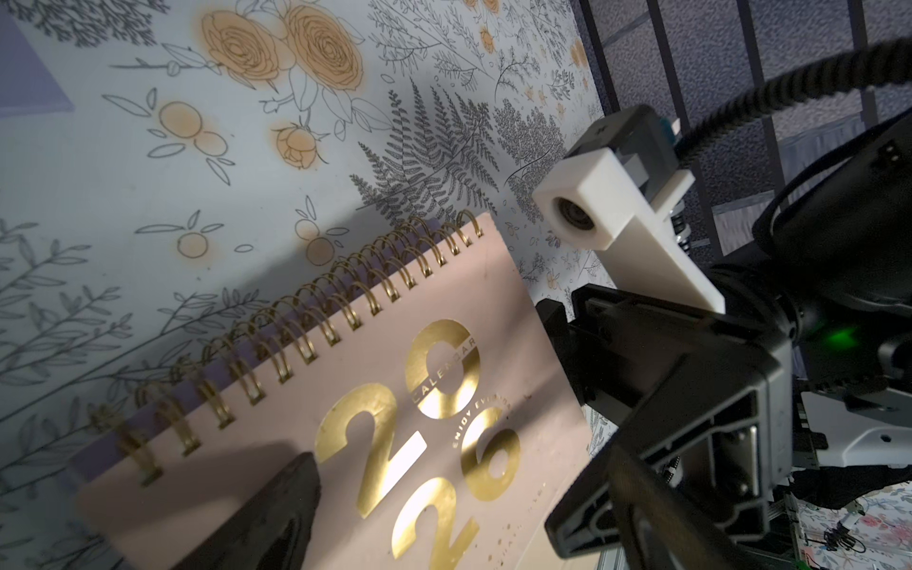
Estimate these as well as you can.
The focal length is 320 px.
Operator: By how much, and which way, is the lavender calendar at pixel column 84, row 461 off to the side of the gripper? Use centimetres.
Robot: left by 8.7 cm
